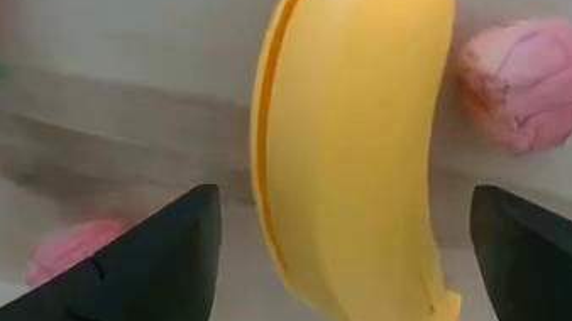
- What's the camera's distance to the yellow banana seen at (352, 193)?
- 4.0 in
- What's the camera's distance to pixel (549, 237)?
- 3.2 in
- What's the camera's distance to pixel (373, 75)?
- 3.8 in
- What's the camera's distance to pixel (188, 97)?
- 5.2 in
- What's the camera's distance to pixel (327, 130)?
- 3.8 in
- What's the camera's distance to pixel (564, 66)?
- 4.3 in
